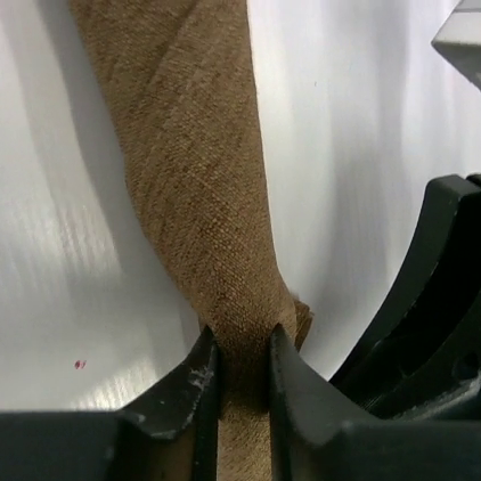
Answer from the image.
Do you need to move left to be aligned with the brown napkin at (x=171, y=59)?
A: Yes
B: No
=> A
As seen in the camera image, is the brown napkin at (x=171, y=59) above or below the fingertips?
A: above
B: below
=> A
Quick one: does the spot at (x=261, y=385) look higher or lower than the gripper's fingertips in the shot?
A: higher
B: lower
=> B
